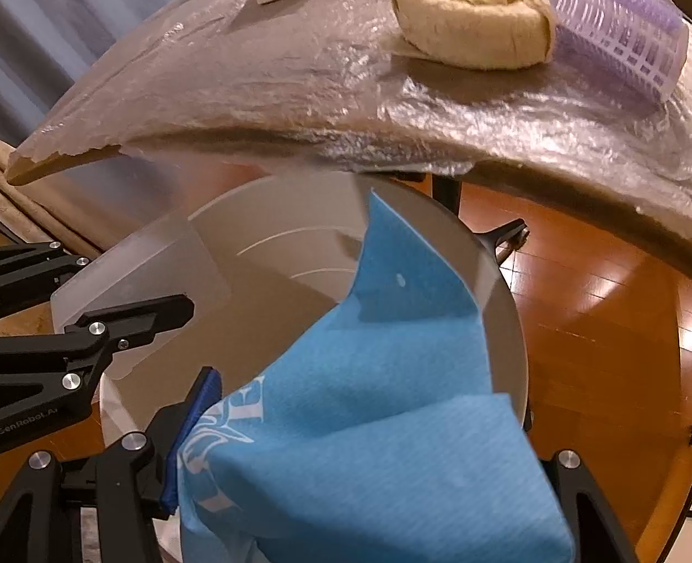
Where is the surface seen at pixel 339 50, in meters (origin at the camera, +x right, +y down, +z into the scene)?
(0.000, -0.086, 0.107)

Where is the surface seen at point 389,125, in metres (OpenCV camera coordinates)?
(0.012, -0.040, 0.082)

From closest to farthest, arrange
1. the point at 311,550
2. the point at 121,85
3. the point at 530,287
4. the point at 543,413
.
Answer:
the point at 311,550 < the point at 121,85 < the point at 543,413 < the point at 530,287

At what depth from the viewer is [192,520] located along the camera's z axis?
0.06 m

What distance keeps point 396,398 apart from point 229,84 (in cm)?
12.4

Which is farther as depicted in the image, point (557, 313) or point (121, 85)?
point (557, 313)

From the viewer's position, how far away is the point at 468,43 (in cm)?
7.7

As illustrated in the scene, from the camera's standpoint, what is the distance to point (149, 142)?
113mm

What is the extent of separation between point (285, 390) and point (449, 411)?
4.0 centimetres

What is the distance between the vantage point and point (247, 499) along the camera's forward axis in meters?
0.06

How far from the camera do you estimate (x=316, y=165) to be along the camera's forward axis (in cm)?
9.3

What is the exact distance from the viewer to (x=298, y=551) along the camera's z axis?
6.0 centimetres

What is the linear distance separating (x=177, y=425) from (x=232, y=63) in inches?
5.62

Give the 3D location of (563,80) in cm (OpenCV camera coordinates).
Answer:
(7.3, -6.5, 8.0)

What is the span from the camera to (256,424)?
0.256ft

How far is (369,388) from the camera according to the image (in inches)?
2.97

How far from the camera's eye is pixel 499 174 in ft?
0.24

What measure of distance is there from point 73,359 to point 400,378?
107mm

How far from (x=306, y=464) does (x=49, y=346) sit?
0.313 feet

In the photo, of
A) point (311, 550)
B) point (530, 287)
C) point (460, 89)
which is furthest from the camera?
point (530, 287)

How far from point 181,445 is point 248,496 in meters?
0.03

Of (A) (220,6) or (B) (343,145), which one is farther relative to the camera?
(A) (220,6)
